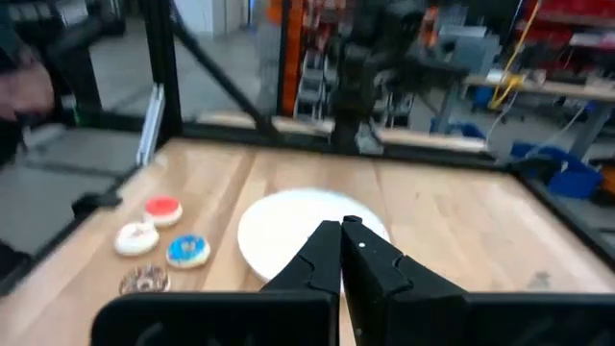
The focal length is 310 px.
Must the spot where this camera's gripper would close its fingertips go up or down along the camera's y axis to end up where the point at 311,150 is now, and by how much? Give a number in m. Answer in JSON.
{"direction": "up", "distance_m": 0.069}

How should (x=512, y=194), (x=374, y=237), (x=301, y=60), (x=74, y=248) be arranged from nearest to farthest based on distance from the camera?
1. (x=374, y=237)
2. (x=74, y=248)
3. (x=512, y=194)
4. (x=301, y=60)

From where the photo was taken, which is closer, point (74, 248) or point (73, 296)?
point (73, 296)

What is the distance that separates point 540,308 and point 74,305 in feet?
1.269

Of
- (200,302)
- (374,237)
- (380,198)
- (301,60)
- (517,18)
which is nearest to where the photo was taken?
(200,302)

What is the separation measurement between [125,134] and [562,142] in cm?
359.1

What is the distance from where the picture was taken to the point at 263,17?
221.8 cm

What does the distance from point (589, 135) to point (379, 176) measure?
2801 millimetres

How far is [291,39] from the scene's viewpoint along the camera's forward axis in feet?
6.973

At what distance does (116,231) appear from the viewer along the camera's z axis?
0.392 meters

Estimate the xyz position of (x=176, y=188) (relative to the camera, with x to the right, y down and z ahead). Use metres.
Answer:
(-0.208, 0.022, 0.484)

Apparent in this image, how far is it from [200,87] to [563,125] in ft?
12.669

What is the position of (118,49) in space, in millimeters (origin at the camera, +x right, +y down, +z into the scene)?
(-2164, -1425, 3493)

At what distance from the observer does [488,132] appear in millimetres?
2993

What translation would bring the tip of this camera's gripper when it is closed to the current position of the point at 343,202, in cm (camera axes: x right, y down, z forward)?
(4.1, 2.2, 35.8)

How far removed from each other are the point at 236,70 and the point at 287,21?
113.6 cm

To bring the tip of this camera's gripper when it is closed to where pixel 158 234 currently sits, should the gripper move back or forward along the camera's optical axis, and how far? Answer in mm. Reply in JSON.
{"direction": "forward", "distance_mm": 278}

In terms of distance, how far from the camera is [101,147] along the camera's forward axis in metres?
2.156

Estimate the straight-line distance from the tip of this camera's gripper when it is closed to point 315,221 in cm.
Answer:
33.2

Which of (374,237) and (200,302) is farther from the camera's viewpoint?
(374,237)

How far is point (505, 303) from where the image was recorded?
0.035 m

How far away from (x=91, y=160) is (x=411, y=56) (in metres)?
2.206

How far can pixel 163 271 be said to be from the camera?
1.084 ft

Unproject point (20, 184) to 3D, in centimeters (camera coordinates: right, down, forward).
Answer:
(-160.5, 5.0, 171.0)

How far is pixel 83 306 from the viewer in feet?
0.989

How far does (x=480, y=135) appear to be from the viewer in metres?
2.729

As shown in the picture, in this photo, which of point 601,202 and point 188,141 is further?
point 601,202
